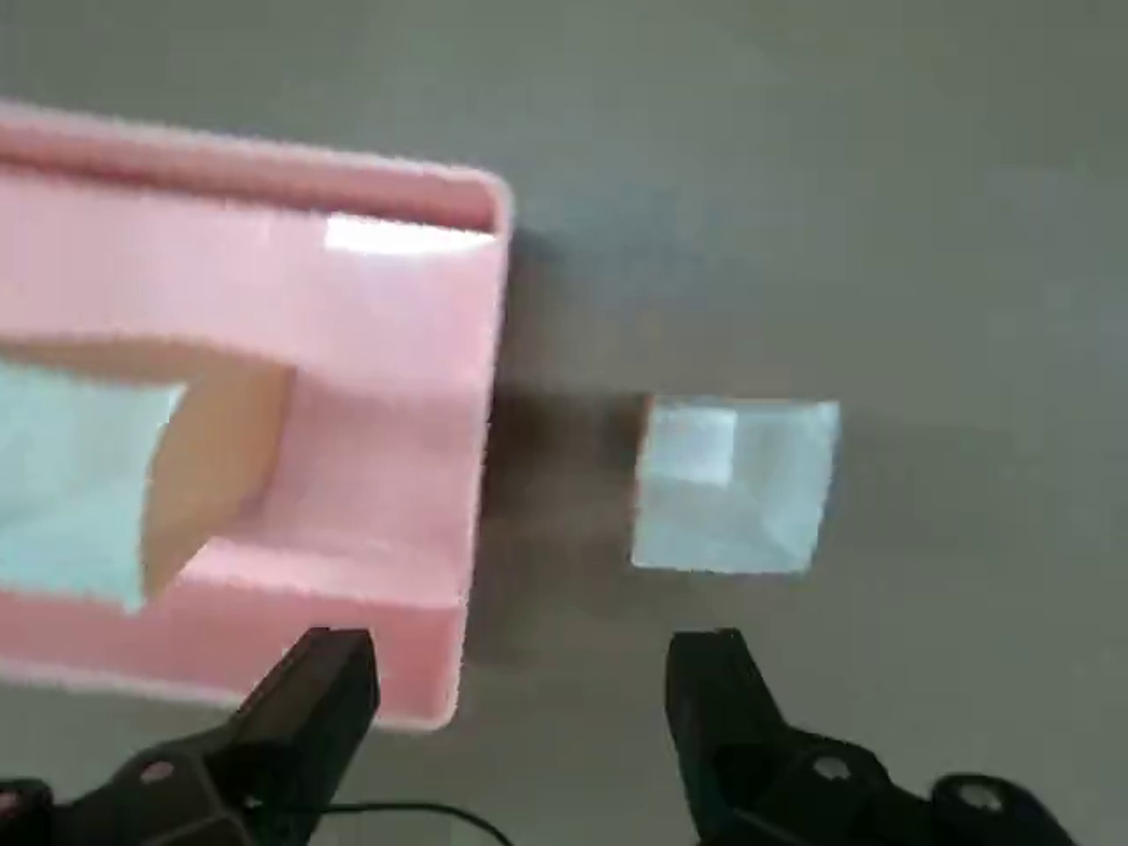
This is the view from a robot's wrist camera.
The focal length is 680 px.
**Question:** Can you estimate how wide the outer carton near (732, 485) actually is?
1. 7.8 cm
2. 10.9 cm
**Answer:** 1

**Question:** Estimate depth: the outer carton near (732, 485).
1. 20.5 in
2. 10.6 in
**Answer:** 2

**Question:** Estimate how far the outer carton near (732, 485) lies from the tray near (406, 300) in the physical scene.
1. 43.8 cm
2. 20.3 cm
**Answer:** 2

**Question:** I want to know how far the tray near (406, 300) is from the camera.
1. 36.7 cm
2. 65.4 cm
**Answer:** 1

